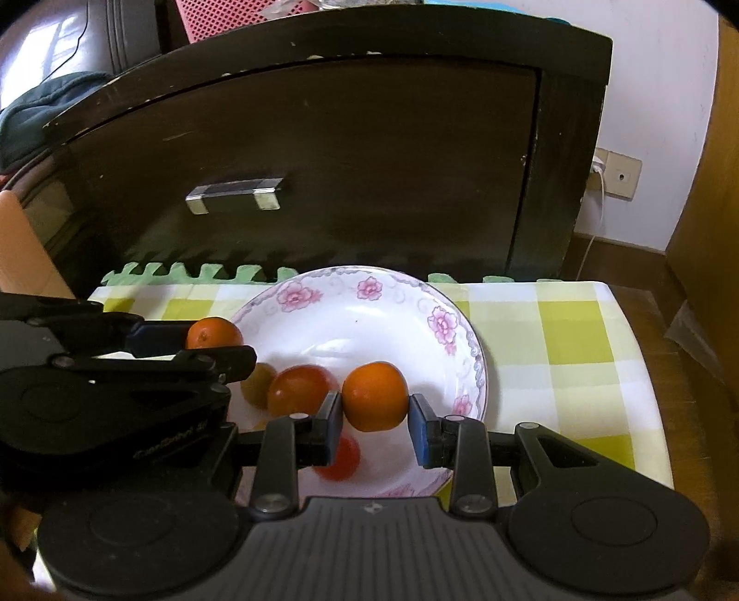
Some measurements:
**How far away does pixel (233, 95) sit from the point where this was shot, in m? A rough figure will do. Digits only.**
0.20

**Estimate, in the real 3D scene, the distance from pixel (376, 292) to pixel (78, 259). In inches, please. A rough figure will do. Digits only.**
16

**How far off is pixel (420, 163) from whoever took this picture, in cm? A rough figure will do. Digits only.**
22

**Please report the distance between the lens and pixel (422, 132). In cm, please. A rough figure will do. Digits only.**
20

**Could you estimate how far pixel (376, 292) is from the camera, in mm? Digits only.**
252

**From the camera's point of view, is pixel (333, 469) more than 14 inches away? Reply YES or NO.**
NO

